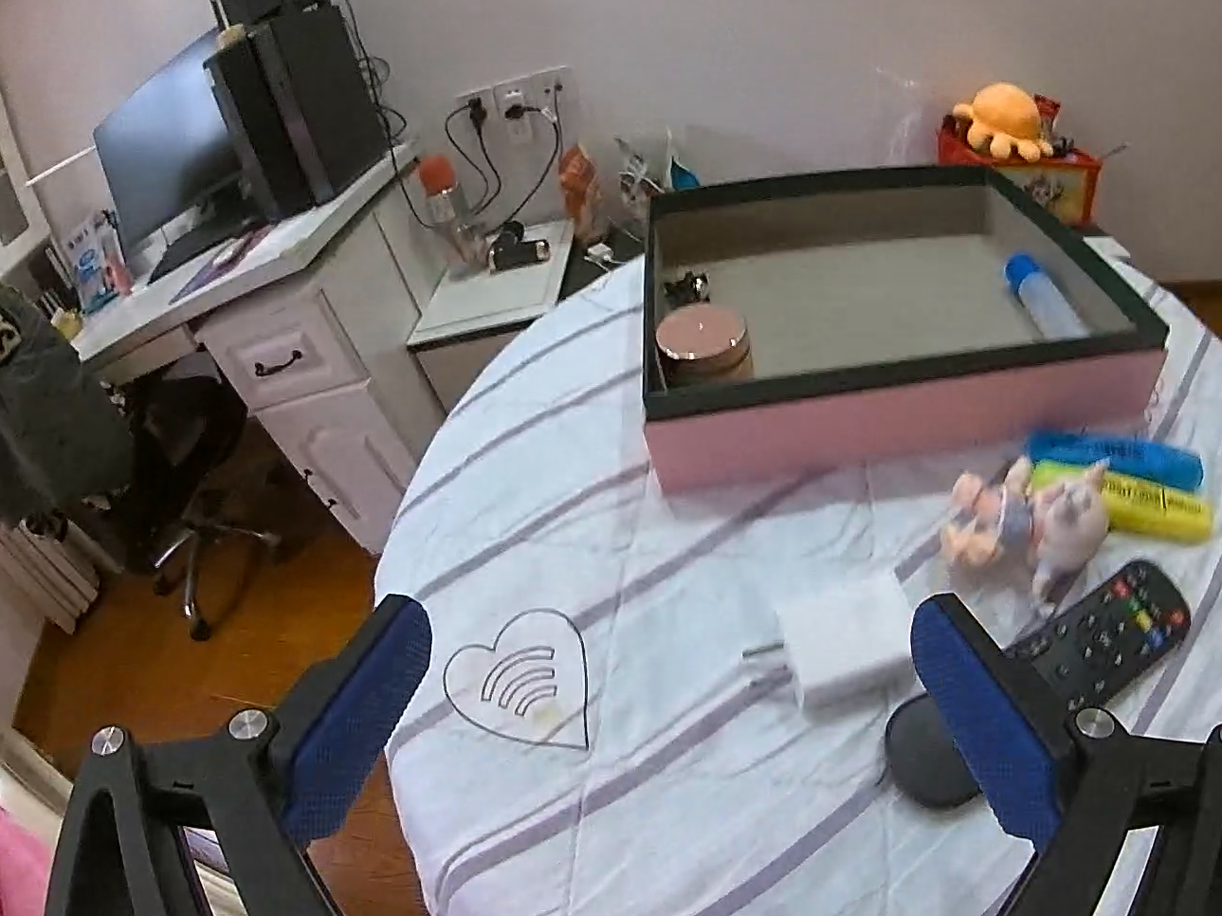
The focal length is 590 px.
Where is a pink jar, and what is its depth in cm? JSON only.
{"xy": [704, 345], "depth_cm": 26.9}
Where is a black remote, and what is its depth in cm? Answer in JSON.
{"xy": [1107, 642], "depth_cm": 16.5}
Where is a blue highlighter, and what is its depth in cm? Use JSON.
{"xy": [1117, 457], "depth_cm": 22.3}
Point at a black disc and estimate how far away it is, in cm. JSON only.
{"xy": [932, 756], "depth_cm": 15.9}
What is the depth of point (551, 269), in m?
1.074
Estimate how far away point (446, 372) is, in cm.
105.1
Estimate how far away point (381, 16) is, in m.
0.880
